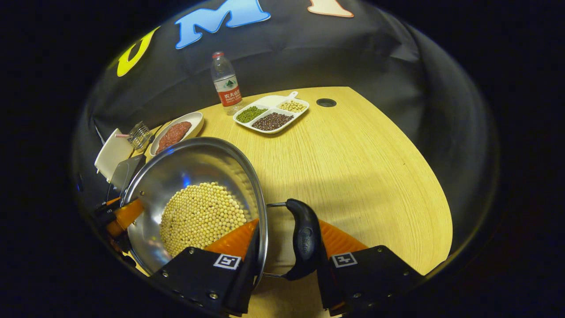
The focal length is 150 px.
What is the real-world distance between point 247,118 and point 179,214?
0.277 meters

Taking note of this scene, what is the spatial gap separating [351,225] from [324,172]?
9.3 cm

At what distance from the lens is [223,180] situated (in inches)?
7.77

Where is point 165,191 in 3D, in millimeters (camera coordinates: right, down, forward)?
(-220, 61, 191)

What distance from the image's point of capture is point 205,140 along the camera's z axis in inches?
7.13

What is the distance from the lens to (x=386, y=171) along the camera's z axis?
0.589ft

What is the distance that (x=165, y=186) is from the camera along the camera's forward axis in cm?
19.1

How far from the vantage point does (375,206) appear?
5.85 inches

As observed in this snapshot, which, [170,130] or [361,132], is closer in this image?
[361,132]

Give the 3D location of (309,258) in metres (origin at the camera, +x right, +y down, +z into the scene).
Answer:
(0.019, 0.077, 0.078)

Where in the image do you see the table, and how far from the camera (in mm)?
(353, 154), 213 mm

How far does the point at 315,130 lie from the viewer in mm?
265

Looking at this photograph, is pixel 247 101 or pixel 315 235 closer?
pixel 315 235

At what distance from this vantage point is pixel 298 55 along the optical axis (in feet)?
1.072

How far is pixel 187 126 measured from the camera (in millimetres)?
357

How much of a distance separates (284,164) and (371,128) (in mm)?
206

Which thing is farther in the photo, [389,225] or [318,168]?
[318,168]
